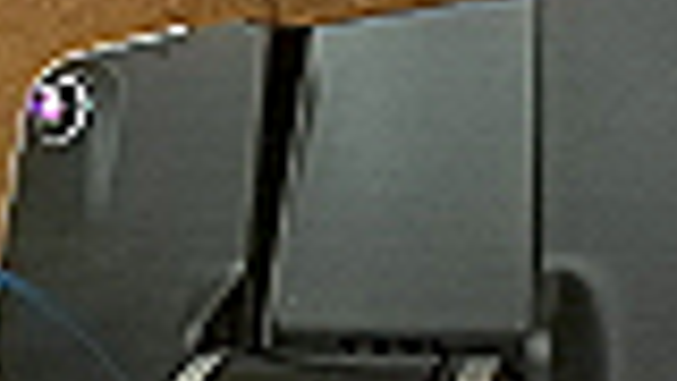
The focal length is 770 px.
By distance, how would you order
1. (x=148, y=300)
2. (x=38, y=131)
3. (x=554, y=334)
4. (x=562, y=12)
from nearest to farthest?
(x=554, y=334) < (x=562, y=12) < (x=148, y=300) < (x=38, y=131)

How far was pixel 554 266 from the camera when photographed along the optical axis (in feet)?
1.38

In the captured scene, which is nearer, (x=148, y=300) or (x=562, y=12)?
(x=562, y=12)

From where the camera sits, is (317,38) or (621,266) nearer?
(621,266)

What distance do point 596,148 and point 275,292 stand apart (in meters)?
0.23

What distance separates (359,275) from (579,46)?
0.20m

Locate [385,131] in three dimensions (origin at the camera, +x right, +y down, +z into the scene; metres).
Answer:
(0.034, -0.042, 0.546)

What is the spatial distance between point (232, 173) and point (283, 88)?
7.6 centimetres

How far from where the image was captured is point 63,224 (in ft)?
1.93

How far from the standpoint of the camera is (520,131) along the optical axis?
500 mm

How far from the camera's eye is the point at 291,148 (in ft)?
1.84

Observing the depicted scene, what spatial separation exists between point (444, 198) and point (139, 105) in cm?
24.6

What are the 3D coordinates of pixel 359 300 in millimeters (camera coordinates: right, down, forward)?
(14, 74, 506)

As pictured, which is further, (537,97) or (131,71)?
(131,71)

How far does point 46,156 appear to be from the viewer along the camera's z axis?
2.010 feet

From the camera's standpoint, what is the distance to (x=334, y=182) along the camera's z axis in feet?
1.79

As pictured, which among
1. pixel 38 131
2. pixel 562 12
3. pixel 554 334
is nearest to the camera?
pixel 554 334

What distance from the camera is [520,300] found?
0.45 m

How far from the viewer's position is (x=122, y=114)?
23.42 inches

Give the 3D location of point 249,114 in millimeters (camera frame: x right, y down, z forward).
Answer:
(-62, -53, 547)

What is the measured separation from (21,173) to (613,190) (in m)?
0.45

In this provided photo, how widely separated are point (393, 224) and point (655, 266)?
175mm

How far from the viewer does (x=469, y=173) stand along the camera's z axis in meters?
0.51
